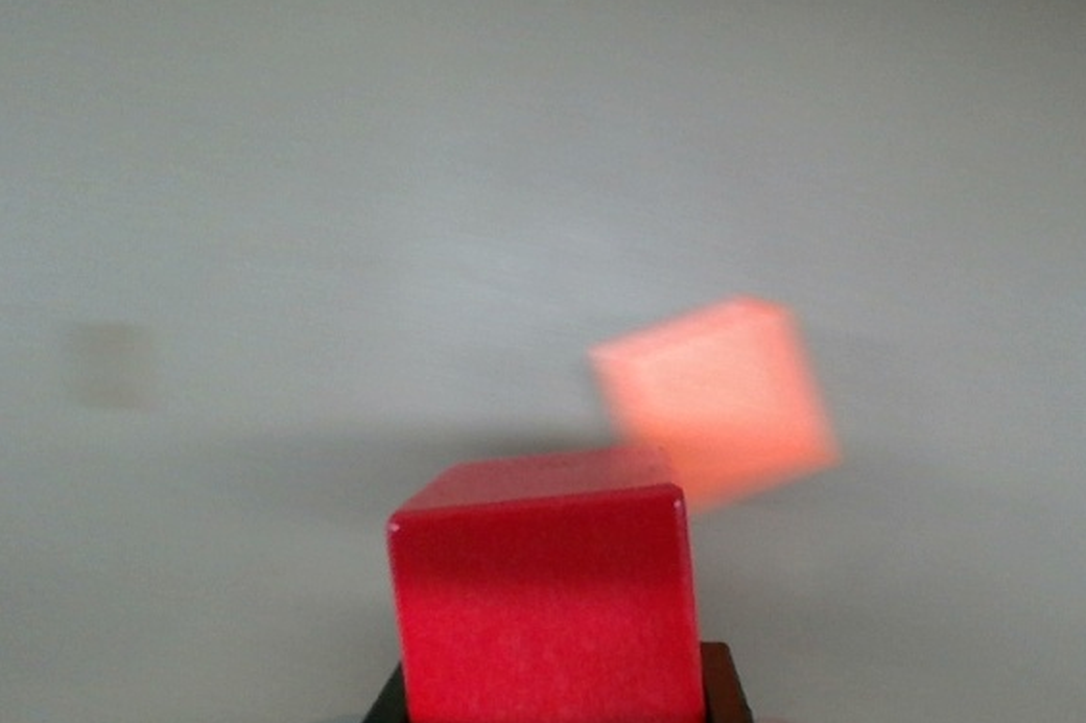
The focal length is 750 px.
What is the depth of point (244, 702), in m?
0.252
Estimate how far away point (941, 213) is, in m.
0.259
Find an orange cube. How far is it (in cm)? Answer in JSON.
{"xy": [714, 386], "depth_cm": 20.8}
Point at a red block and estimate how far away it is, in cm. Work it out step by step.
Location: (540, 564)
Endpoints: (401, 634), (693, 606)
Size in pixels = sqrt((693 - 401)^2 + (634 - 606)^2) = 293 px
Physical size: about 4.7 cm
Distance from the camera = focal length * physical size / size in pixels = 750 * 4.7 / 293 = 12.0 cm
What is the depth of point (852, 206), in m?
0.257
